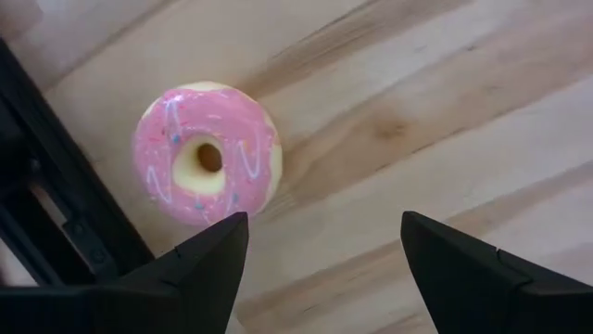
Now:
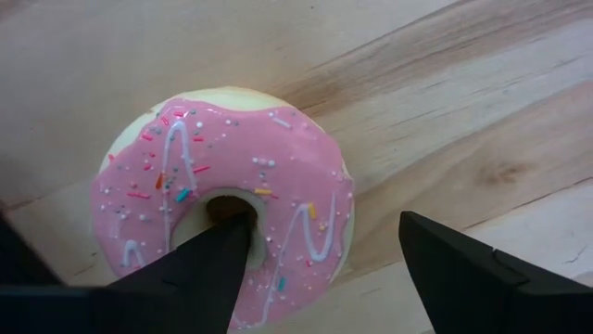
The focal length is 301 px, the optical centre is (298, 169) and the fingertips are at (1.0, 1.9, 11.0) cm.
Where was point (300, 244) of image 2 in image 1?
[242, 168]
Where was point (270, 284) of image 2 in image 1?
[228, 196]
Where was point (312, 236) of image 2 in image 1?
[248, 162]
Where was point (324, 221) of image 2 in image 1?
[254, 152]
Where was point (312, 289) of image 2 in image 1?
[254, 199]
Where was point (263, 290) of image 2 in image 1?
[225, 200]
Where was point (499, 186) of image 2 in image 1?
[393, 138]
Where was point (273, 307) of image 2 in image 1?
[230, 213]
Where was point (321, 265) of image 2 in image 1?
[257, 182]
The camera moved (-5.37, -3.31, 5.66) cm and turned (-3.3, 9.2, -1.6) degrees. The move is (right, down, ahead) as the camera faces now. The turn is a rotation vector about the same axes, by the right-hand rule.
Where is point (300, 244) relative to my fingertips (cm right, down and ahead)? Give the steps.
In image 1: (242, 168)
Lens distortion: small
With the camera's turn undone = (242, 168) rotated by (3.3, -9.2, 1.6) degrees = (190, 148)
Disparity in x = 190 - 300 = -110 px
Pixels from centre = 190 - 298 = -108 px
Depth = (focal length * move right - pixels from centre * move ahead) / disparity = (301 * (-5.37) - (-108) * 5.66) / (-110) = (-1616.37 - (-611.28)) / (-110) = -1005.09 / (-110) = 9.1 cm
Right of the camera = (x - centre x) * depth / focal length = (300 - 298) * 9.1 / 301 = 0.1 cm
Down from the camera = (y - centre y) * depth / focal length = (244 - 169) * 9.1 / 301 = 2.3 cm
From the fingertips = (right, down, depth) - fingertips = (0.1, 2.3, 9.1) - (1.0, 1.9, 11.0) = (-0.9, 0.4, -1.9) cm
Would closing now pinch that exact spot? yes
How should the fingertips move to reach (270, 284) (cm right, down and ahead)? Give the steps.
In image 1: (228, 196)
Lens distortion: small
With the camera's turn undone = (228, 196) rotated by (3.3, -9.2, 1.6) degrees = (174, 177)
Disparity in y = 177 - 284 = -107 px
Pixels from centre = 177 - 169 = 8 px
Depth = (focal length * move down - pixels from centre * move ahead) / disparity = (301 * (-3.31) - 8 * 5.66) / (-107) = (-996.31 - 45.28) / (-107) = -1041.59 / (-107) = 9.7 cm
Right of the camera = (x - centre x) * depth / focal length = (270 - 298) * 9.7 / 301 = -0.9 cm
Down from the camera = (y - centre y) * depth / focal length = (284 - 169) * 9.7 / 301 = 3.7 cm
From the fingertips = (right, down, depth) - fingertips = (-0.9, 3.7, 9.7) - (1.0, 1.9, 11.0) = (-1.9, 1.8, -1.3) cm
Would closing now pinch that exact spot? maybe
